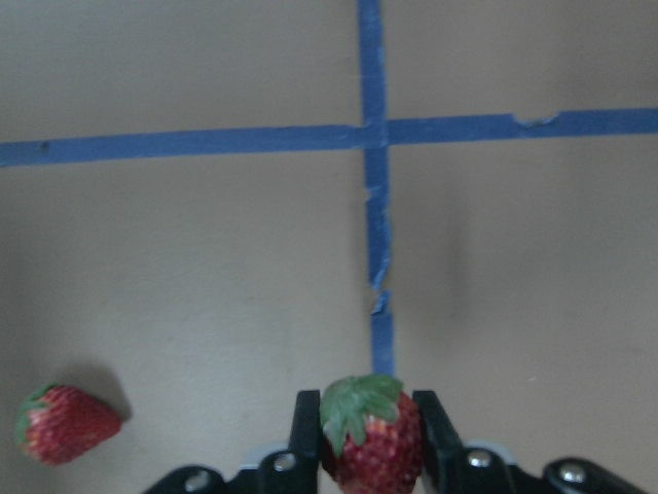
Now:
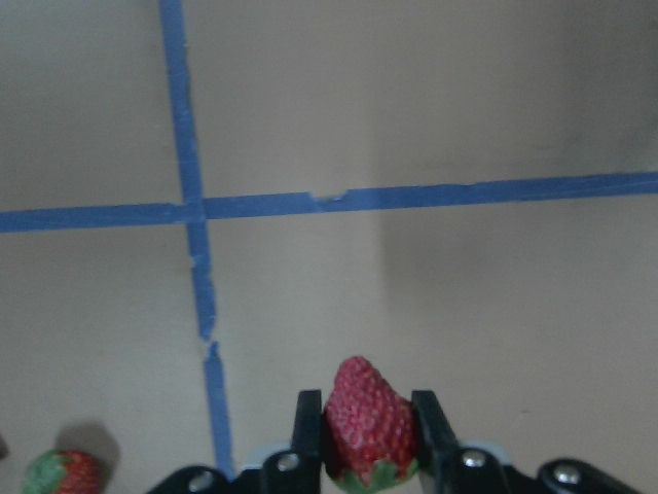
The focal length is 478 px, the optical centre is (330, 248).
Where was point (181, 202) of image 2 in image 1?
[360, 123]
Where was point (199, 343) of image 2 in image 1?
[369, 291]
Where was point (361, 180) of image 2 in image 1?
[575, 100]
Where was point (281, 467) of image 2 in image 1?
on the gripper
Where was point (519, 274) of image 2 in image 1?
out of view
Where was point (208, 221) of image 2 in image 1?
[390, 147]
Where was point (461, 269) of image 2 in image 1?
out of view
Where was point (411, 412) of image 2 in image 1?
on the gripper
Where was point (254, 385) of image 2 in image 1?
[429, 343]
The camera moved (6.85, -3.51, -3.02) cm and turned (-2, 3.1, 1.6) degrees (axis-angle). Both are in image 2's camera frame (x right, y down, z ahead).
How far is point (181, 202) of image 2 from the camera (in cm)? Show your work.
Same point in image 1: (360, 123)
Lens distortion: small
Corrected for the turn = (360, 123) rotated by (2, -3.1, -1.6) degrees = (331, 105)
Parallax in x = 331 - 181 = 150 px
Pixels from centre = 331 - 330 = 1 px
Depth = (focal length · move right - pixels from centre · move ahead) / parallax = (478 · 6.85 - 1 · (-3.02)) / 150 = (3274.3 - (-3.02)) / 150 = 3277.32 / 150 = 21.8 cm
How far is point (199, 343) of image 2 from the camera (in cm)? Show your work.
Same point in image 1: (369, 291)
Lens distortion: small
Corrected for the turn = (369, 291) rotated by (2, -3.1, -1.6) degrees = (344, 273)
Parallax in x = 344 - 199 = 145 px
Pixels from centre = 344 - 330 = 14 px
Depth = (focal length · move right - pixels from centre · move ahead) / parallax = (478 · 6.85 - 14 · (-3.02)) / 145 = (3274.3 - (-42.28)) / 145 = 3316.58 / 145 = 22.9 cm
